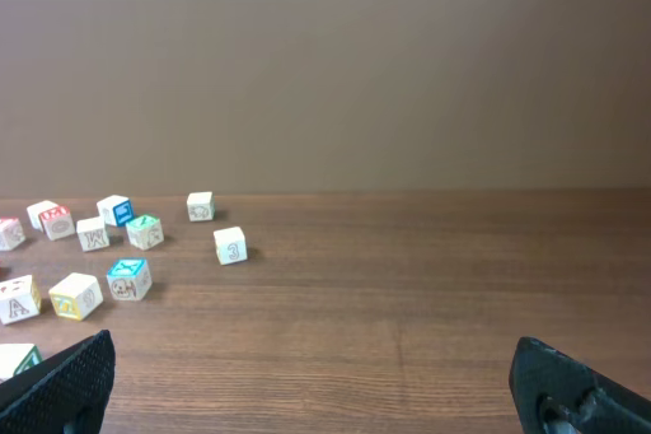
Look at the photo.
Measured sideways from the fingers, the position of the drawing near (18, 309) is 27.3 cm to the left.
Ignoring sideways offset, the drawing near (18, 309) is ahead of the fingertips along the gripper's axis by 22.9 cm.
